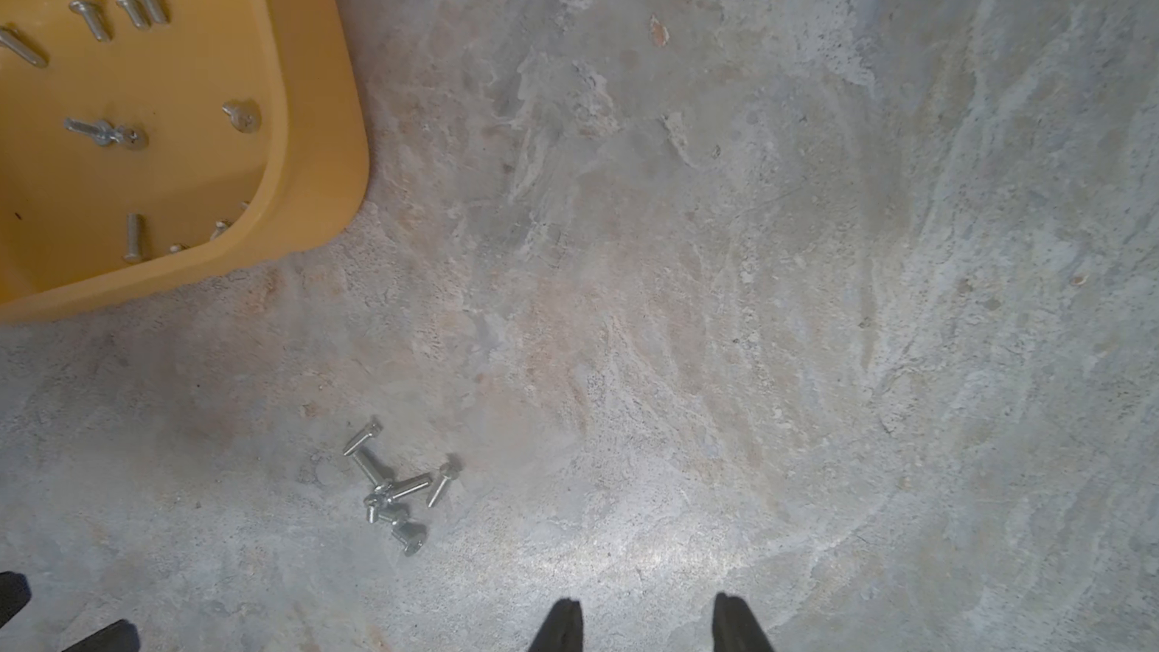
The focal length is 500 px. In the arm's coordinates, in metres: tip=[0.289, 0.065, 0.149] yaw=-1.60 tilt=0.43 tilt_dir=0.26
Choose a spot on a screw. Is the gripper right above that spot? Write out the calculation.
Screw: at (86, 7)
Spot straight below the gripper: (690, 435)
Error right in the image ~ -0.296 m
Error up in the image ~ 0.192 m
Image right, in the arm's axes = (cos(yaw), sin(yaw)) = (cos(-1.60), sin(-1.60)) = (-0.029, -1.000)
Image up, in the arm's axes = (-sin(yaw), cos(yaw)) = (1.000, -0.029)
Move = error right * image right + error up * image up = -0.296 * (-0.029, -1.000) + 0.192 * (1.000, -0.029) = (0.201, 0.290) m
New position = tip + move = (0.289, 0.065) + (0.201, 0.290) = (0.490, 0.355) m
Distance to move = sqrt(0.201**2 + 0.290**2) = 0.353 m
Lined up (within 0.02 m)? 0.353 >= 0.02, so no
